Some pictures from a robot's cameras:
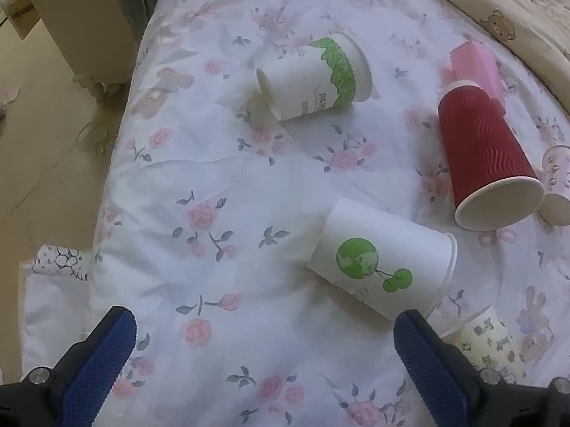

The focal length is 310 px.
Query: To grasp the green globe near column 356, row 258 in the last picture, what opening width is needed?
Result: Roughly 2.4 cm.
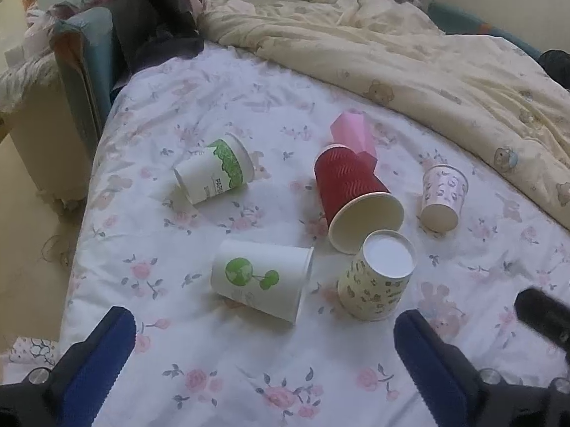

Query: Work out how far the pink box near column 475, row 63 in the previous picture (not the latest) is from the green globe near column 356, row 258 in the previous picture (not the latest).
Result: My estimate is 29.7 cm.
